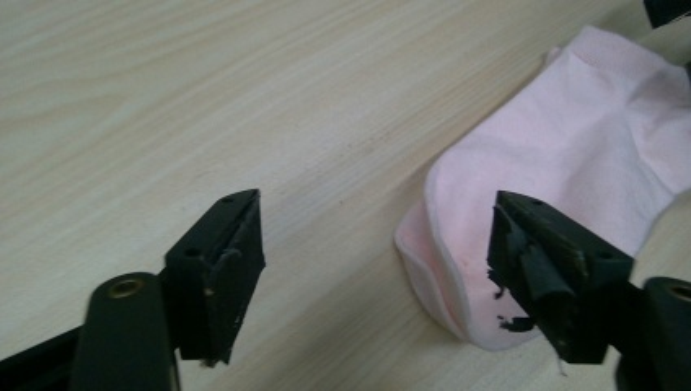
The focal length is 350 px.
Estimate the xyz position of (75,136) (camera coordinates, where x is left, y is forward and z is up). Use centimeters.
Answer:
(11.9, 15.5, 2.6)

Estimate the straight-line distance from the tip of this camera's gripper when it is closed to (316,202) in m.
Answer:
0.045

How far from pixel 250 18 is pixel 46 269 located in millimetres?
153

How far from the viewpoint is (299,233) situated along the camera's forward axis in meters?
0.145

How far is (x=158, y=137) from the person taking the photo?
0.158 meters

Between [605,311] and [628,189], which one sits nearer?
[605,311]

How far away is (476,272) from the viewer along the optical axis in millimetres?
132

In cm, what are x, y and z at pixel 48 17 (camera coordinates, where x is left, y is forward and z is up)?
(15.4, 18.3, 9.3)

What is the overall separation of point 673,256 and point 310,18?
21.1 cm

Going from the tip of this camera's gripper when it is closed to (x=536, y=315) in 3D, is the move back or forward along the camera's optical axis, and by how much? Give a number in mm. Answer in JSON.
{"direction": "back", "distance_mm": 35}

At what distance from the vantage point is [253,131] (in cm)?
16.4

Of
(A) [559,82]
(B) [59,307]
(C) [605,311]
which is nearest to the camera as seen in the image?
(C) [605,311]

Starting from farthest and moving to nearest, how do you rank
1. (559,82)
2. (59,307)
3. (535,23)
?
(535,23) > (559,82) > (59,307)

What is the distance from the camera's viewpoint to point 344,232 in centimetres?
14.6

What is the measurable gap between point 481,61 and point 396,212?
107mm

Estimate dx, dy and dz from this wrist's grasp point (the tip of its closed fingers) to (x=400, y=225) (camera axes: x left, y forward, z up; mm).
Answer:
(-13, 34, -6)

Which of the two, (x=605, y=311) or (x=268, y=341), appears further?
(x=268, y=341)

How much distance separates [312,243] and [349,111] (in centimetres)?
6.9

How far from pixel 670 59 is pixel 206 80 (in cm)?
26.4

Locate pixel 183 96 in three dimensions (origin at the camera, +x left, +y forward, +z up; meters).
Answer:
(0.077, 0.169, 0.047)

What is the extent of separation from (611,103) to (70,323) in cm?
25.1

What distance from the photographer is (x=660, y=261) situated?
152 millimetres

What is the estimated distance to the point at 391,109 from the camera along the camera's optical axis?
17.5cm

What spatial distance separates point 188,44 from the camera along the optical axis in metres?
0.182

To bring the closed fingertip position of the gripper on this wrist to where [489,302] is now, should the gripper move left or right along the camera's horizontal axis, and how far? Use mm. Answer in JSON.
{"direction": "right", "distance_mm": 41}

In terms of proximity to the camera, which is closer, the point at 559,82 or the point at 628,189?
the point at 628,189

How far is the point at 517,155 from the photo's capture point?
0.160 metres
